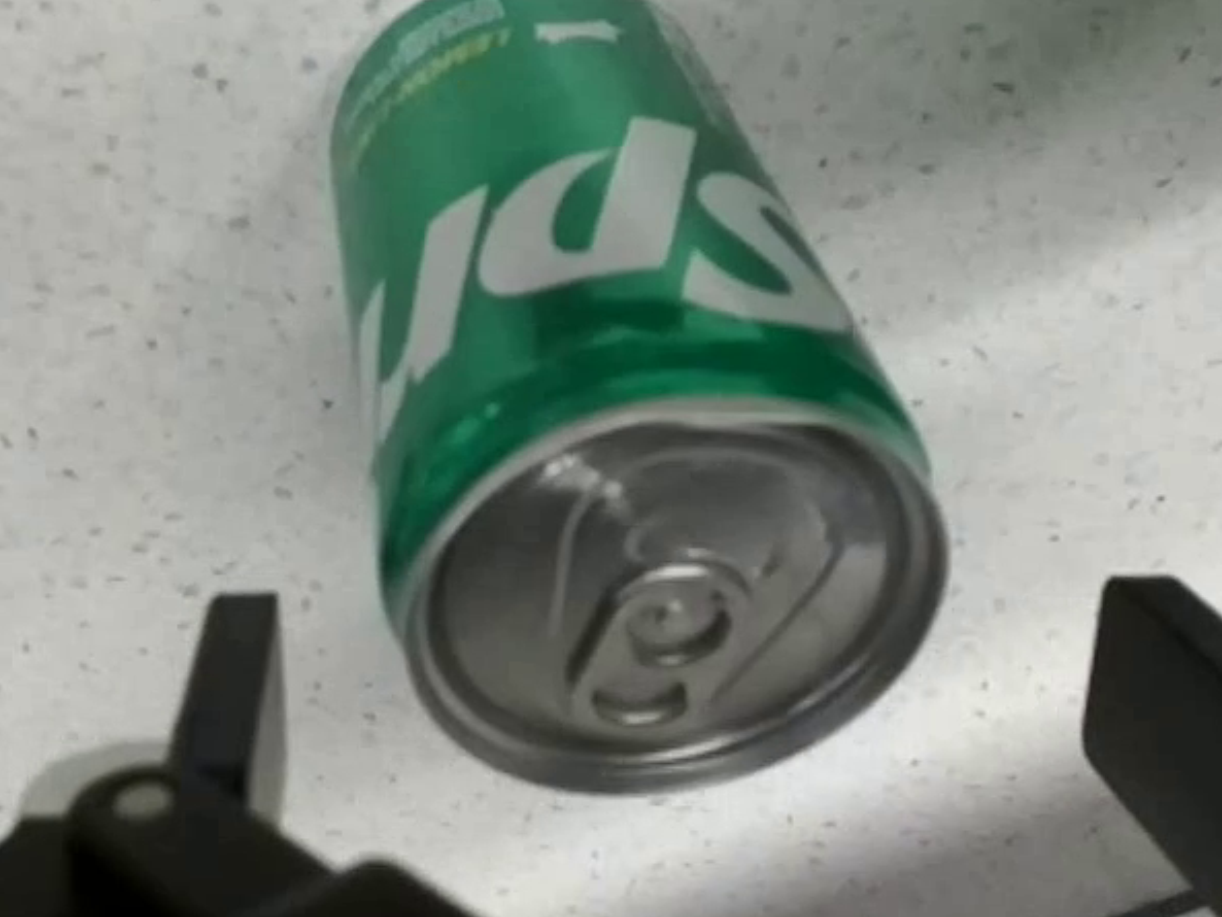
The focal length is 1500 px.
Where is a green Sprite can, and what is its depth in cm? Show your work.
Pixel: (662, 551)
Edges: (370, 437), (849, 317)
Size in pixels = sqrt((849 - 370)**2 + (437 - 317)**2) = 494 px
Real size ~ 4.9 cm
Depth = focal length * real size / size in pixels = 1500 * 4.9 / 494 = 14.9 cm
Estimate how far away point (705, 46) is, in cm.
22.2
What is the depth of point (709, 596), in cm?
14.7
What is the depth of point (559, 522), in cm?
13.9
